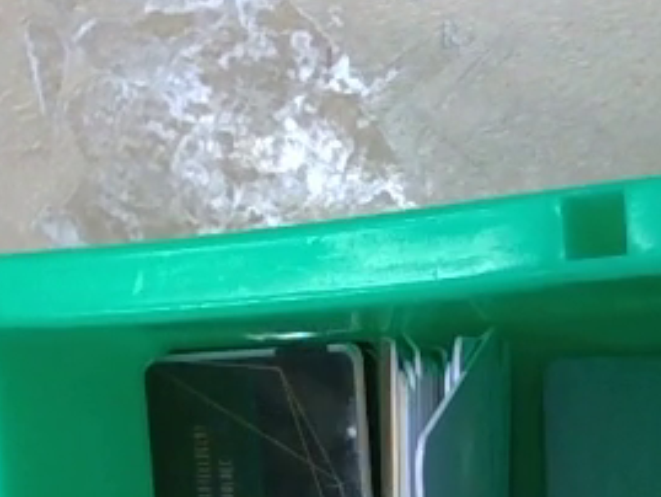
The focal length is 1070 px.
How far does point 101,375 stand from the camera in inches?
6.76

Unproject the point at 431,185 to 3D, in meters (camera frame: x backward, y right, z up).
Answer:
(-0.205, 0.020, 0.012)

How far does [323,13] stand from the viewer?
0.219m

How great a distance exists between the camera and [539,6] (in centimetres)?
19.6

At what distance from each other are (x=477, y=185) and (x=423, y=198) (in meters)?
0.011

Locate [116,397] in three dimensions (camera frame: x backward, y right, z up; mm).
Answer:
(-174, -34, -24)

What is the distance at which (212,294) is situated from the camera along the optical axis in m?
0.125

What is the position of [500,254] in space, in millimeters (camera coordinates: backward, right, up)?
(-107, 17, -1)

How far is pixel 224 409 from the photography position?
0.170 m

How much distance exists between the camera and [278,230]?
0.124 metres

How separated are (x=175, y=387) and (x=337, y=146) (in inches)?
2.54

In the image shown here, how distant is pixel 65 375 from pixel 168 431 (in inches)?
0.78

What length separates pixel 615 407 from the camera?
15.8cm

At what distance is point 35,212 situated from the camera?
0.833 feet

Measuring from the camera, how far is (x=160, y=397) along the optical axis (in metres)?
0.176
